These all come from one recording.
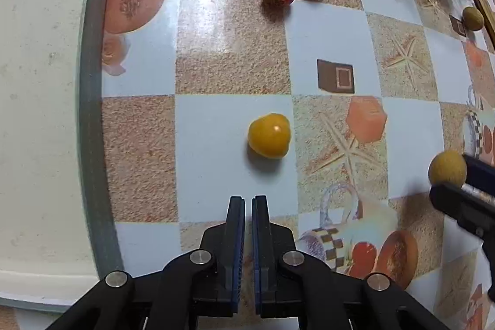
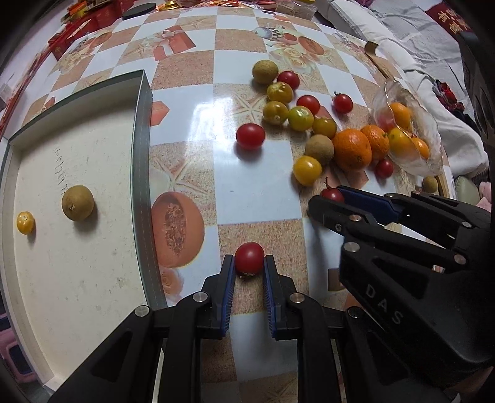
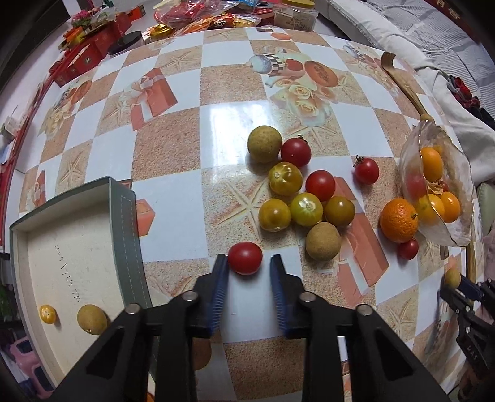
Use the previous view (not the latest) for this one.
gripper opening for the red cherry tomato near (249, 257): 0.019 meters.
